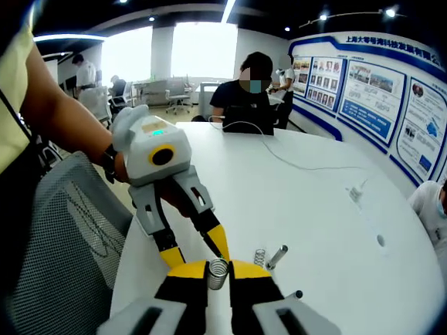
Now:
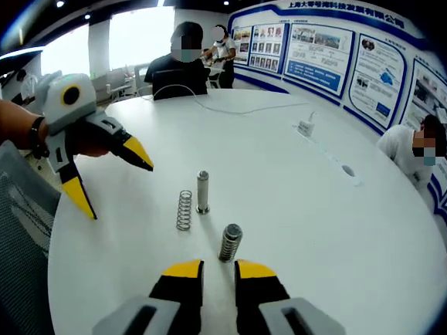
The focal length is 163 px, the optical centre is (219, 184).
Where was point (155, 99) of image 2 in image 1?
[225, 131]
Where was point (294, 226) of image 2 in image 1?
[328, 287]
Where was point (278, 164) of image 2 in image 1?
[329, 231]
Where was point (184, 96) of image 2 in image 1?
[252, 133]
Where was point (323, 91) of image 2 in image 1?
[374, 137]
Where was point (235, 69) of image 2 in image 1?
[293, 100]
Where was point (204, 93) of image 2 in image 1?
[271, 133]
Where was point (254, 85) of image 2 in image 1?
[309, 119]
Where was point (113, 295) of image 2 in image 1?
hidden
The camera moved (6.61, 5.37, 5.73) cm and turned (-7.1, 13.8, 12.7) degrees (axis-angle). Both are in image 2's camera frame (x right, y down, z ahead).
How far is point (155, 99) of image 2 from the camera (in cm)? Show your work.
Match in image 1: (225, 131)
Lens distortion: too large to triangulate
Depth by eye ≈ 55.0 cm
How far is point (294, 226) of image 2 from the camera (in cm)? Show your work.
Match in image 1: (328, 287)
Lens distortion: too large to triangulate
Depth by eye ≈ 19.2 cm
